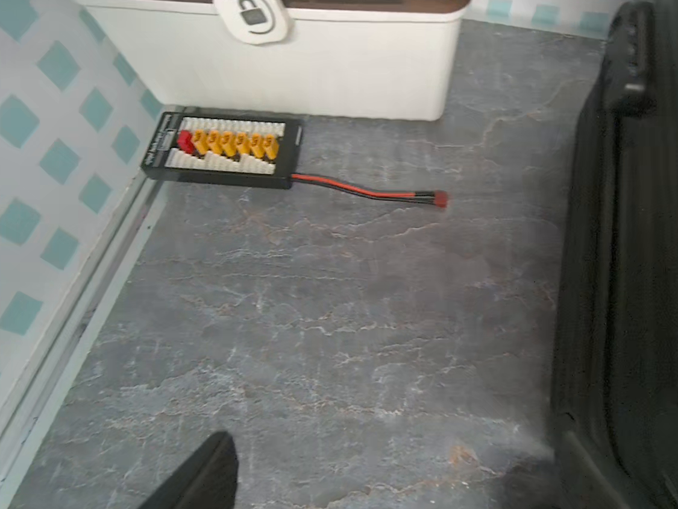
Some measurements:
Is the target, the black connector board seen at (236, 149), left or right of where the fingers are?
Confirmed: left.
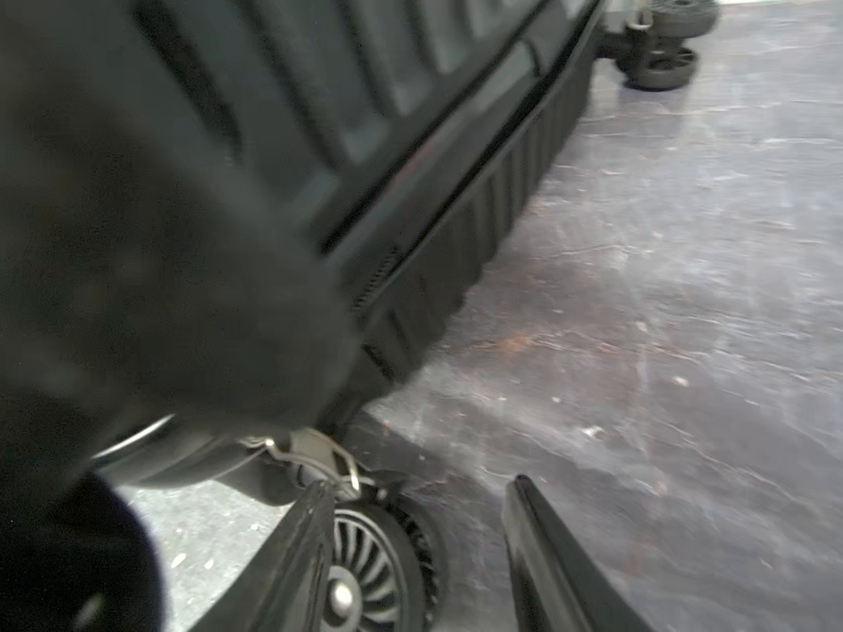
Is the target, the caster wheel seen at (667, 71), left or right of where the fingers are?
Confirmed: right.
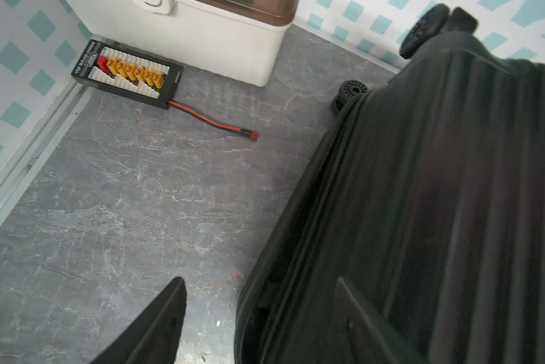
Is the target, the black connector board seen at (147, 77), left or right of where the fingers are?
Confirmed: left.
